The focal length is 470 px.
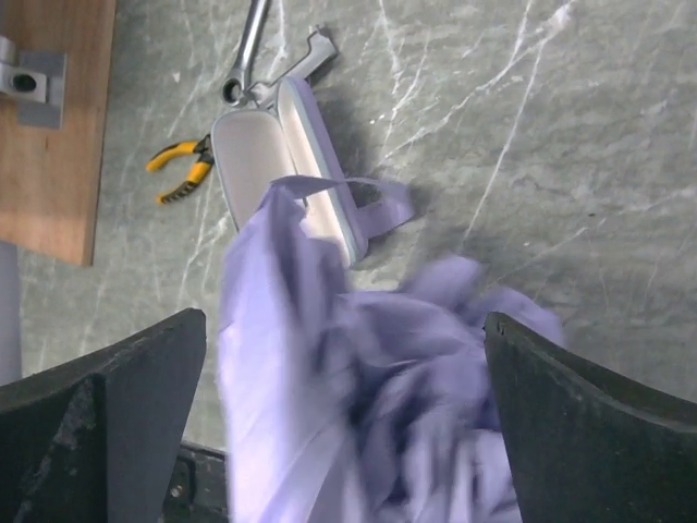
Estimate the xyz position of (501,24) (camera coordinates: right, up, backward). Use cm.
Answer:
(12.8, 19.7, -38.7)

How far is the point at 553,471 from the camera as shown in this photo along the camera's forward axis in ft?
0.31

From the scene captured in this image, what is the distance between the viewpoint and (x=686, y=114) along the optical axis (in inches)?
13.14

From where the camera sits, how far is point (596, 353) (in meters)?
0.37

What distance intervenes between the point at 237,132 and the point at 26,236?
0.42 meters

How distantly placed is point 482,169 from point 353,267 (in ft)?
0.50

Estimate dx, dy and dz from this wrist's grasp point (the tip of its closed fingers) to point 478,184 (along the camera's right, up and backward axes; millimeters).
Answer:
(114, 84, -254)

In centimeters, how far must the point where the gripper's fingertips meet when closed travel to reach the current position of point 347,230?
25.7

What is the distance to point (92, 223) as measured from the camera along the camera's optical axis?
2.045 feet

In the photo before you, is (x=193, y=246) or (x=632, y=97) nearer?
(x=632, y=97)

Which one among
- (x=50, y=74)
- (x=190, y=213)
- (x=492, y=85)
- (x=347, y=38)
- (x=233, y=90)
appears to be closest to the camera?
(x=492, y=85)

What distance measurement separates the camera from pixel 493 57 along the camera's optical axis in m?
0.39

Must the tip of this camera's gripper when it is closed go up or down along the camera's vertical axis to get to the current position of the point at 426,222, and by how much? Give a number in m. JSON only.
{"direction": "up", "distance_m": 0.053}

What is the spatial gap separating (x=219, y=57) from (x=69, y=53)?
0.792 feet

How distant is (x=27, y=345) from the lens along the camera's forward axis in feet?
2.33

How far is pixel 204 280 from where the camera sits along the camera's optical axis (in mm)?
548

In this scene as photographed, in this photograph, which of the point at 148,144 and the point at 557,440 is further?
the point at 148,144

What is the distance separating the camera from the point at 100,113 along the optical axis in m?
0.60

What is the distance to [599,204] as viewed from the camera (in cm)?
36.2

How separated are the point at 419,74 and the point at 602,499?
0.40 m

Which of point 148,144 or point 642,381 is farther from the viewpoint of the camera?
point 148,144

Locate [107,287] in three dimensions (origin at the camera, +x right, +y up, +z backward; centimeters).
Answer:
(-31.5, -3.3, -62.4)

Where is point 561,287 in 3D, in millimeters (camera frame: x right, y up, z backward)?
(173, -21, -378)

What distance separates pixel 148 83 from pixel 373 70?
295 mm

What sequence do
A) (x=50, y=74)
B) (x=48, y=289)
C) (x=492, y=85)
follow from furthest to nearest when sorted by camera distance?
(x=48, y=289) > (x=50, y=74) > (x=492, y=85)

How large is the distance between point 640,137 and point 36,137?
72.0 cm

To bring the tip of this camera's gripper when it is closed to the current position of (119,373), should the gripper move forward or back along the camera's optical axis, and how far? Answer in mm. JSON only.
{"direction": "back", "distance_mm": 50}
